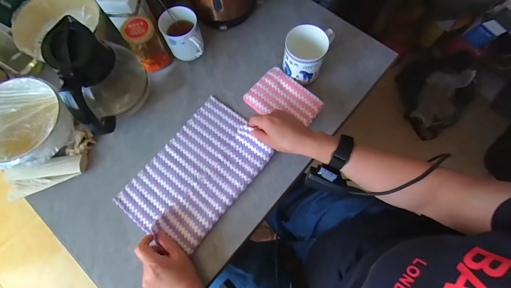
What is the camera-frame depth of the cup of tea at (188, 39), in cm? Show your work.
Opposite edges: (170, 8), (196, 59)
True size across the line of sight ≈ 12.5 cm
Size in pixels = sqrt((196 - 170)^2 + (59 - 8)^2) = 57 px
Focal length ≈ 250 px
Depth = focal length * true size / size in pixels = 250 * 12.5 / 57 = 54.8 cm
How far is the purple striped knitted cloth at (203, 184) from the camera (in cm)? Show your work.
Opposite edges: (246, 120), (142, 230)
True size across the line of sight ≈ 30.3 cm
Size in pixels = sqrt((246 - 142)^2 + (230 - 120)^2) = 151 px
Depth = focal length * true size / size in pixels = 250 * 30.3 / 151 = 50.2 cm
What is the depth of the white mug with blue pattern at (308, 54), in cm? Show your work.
Opposite edges: (315, 25), (292, 78)
True size across the line of sight ≈ 12.1 cm
Size in pixels = sqrt((315 - 292)^2 + (78 - 25)^2) = 58 px
Depth = focal length * true size / size in pixels = 250 * 12.1 / 58 = 52.2 cm
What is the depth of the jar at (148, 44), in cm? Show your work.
Opposite edges: (130, 17), (159, 70)
True size across the line of sight ≈ 13.2 cm
Size in pixels = sqrt((159 - 130)^2 + (70 - 17)^2) = 60 px
Depth = focal length * true size / size in pixels = 250 * 13.2 / 60 = 55.0 cm
